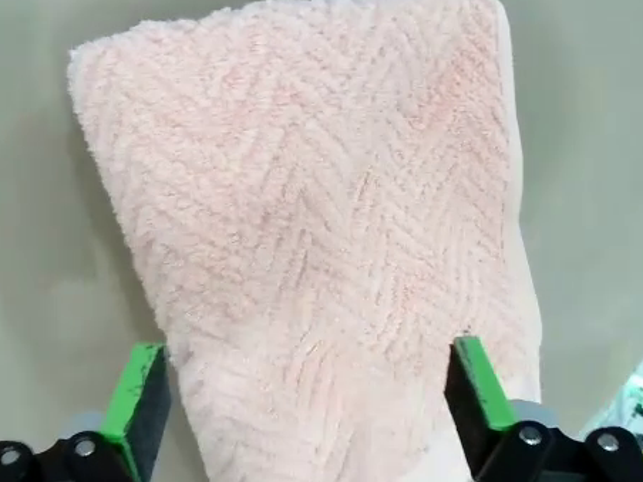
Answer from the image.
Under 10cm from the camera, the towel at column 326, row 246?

No.

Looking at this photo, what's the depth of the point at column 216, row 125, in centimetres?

16.2cm.

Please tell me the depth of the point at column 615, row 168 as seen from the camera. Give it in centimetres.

44.6cm.

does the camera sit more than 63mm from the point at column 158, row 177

Yes.

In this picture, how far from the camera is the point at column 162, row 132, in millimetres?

156mm.

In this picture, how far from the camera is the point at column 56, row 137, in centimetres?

18.2cm.

